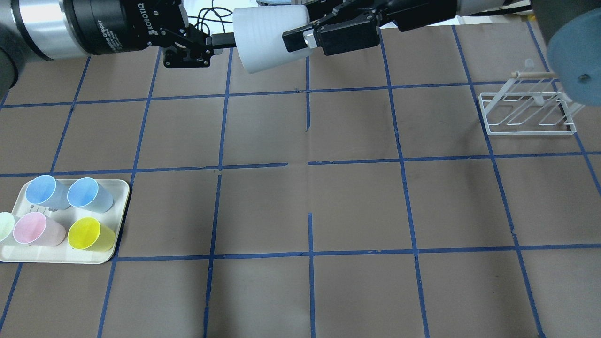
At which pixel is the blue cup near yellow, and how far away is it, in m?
(84, 192), 0.841 m
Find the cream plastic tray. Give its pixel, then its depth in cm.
(58, 221), 85.0 cm
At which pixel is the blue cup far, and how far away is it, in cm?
(42, 190), 84.2 cm
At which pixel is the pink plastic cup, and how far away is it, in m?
(32, 227), 0.805 m
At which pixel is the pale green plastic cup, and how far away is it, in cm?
(7, 221), 80.0 cm
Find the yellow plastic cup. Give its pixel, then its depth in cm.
(86, 233), 80.4 cm
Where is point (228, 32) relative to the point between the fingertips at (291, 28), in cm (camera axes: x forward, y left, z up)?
-3.1, 6.9, -1.8
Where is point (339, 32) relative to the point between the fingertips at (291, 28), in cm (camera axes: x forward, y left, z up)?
-7.2, -5.0, -3.4
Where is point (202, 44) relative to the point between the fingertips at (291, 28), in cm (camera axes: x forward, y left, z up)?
1.2, 11.1, -1.5
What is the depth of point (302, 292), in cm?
74.6
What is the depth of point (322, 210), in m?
0.830
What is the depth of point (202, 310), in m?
0.745
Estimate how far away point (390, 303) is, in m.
0.730
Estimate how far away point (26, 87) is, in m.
1.046
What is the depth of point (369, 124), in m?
0.923
